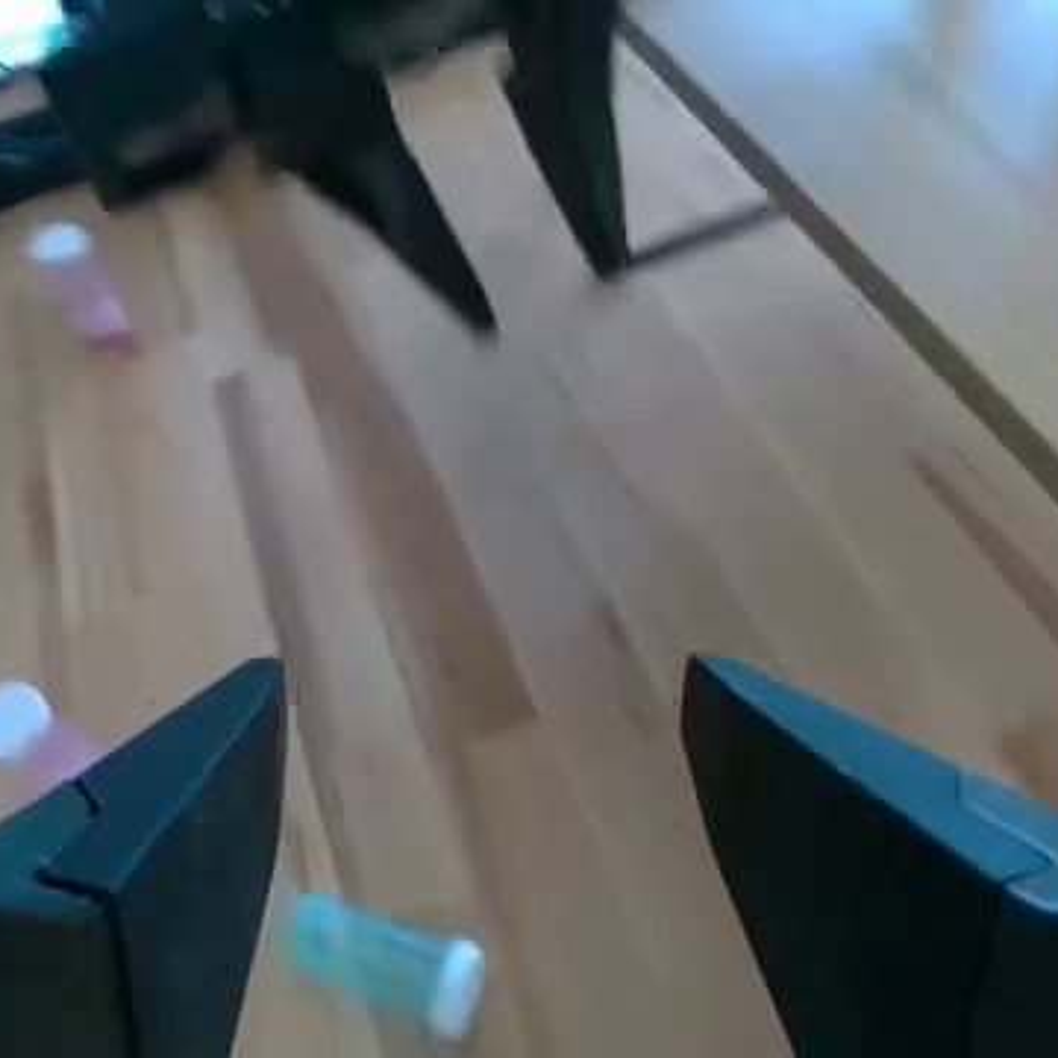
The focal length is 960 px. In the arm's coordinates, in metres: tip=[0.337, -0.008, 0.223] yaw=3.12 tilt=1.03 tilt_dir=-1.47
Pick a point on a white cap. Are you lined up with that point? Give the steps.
White cap: at (10, 718)
Spot straight below the gripper: (597, 1048)
Offset right in the image ~ -0.184 m
Offset up in the image ~ 0.095 m
Image right, in the arm's axes = (cos(yaw), sin(yaw)) = (cos(3.12), sin(3.12)) = (-1.000, 0.022)
Image up, in the arm's axes = (-sin(yaw), cos(yaw)) = (-0.022, -1.000)
Move = offset right * image right + offset up * image up = -0.184 * (-1.000, 0.022) + 0.095 * (-0.022, -1.000) = (0.182, -0.099) m
Goal = tip + move = (0.337, -0.008) + (0.182, -0.099) = (0.519, -0.107) m
Distance to move = sqrt(0.182**2 + (-0.099)**2) = 0.207 m
Lined up (within 0.02 m)? 0.207 >= 0.02, so no
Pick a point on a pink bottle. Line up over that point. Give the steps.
Pink bottle: at (69, 263)
Spot straight below the gripper: (597, 1048)
Offset right in the image ~ -0.218 m
Offset up in the image ~ 0.343 m
Image right, in the arm's axes = (cos(yaw), sin(yaw)) = (cos(3.12), sin(3.12)) = (-1.000, 0.022)
Image up, in the arm's axes = (-sin(yaw), cos(yaw)) = (-0.022, -1.000)
Move = offset right * image right + offset up * image up = -0.218 * (-1.000, 0.022) + 0.343 * (-0.022, -1.000) = (0.210, -0.348) m
Goal = tip + move = (0.337, -0.008) + (0.210, -0.348) = (0.547, -0.356) m
Distance to move = sqrt(0.210**2 + (-0.348)**2) = 0.406 m
Lined up before moving (within 0.02 m)? 0.406 >= 0.02, so no
